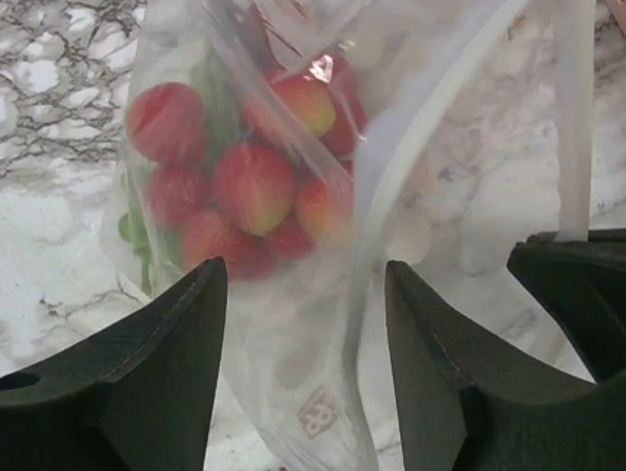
(1) In this picture, how far from the camera is the spot at pixel (58, 28)?
Solution: ~36.7 centimeters
(2) Judge whether the spot at pixel (606, 161) lies more than 70 centimeters away from the camera.
Solution: no
(3) From the camera, how far is the spot at pixel (92, 427)?
Solution: ~6.7 centimeters
